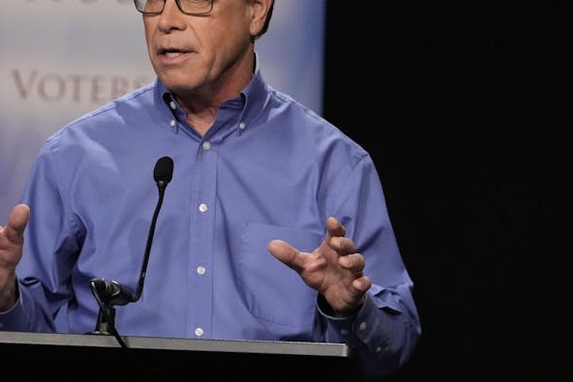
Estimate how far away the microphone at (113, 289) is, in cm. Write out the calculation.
Edge pixels: (166, 155), (116, 339)
True size across the line of sight ~ 23.1 cm
Apparent size = sqrt((166 - 116)**2 + (339 - 155)**2) = 191 px
Focal length ~ 5890 px
Distance from the camera = focal length * true size / apparent size = 5890 * 23.1 / 191 = 712.4 cm
